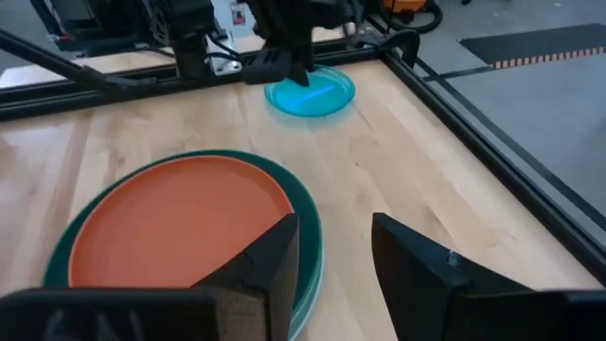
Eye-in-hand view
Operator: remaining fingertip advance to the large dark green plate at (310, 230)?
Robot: 0.162 m
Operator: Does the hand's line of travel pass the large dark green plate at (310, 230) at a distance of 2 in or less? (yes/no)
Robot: no
